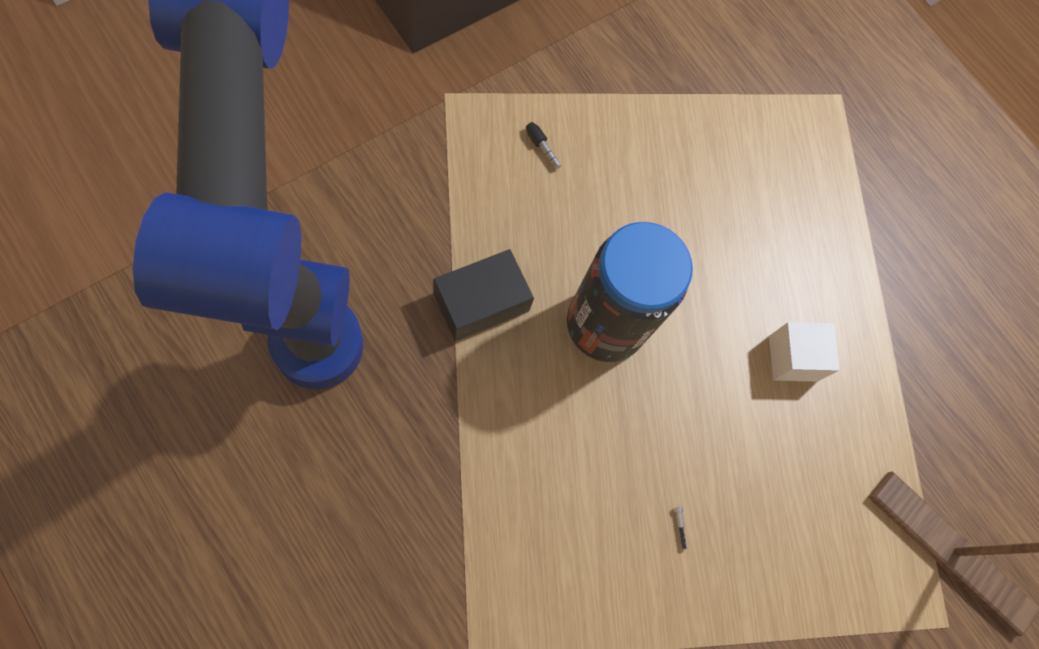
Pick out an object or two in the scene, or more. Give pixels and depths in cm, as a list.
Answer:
- jar (629, 290): 58.3 cm
- plug (541, 142): 76.7 cm

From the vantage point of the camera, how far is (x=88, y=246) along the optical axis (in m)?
1.651

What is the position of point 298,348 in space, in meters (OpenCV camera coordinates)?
(-0.167, 0.018, 0.624)

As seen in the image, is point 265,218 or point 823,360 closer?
point 265,218

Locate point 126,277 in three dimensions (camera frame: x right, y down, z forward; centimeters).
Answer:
(-33.2, -3.9, 69.8)

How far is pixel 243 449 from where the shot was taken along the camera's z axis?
2.187 ft

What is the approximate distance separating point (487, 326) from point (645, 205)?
193mm

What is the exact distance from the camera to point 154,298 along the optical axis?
38.1cm

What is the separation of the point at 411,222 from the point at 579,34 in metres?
0.263

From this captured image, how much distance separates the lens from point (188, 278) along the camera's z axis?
37.3 cm

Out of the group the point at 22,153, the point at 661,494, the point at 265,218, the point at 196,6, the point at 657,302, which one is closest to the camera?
the point at 265,218

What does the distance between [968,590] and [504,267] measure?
47.3 centimetres

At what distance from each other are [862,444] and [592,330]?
26.9 cm

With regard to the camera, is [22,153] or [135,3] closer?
[22,153]

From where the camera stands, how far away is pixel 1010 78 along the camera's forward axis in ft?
6.619

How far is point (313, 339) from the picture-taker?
22.37 inches

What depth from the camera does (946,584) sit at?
2.279ft

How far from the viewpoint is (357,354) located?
2.205 feet
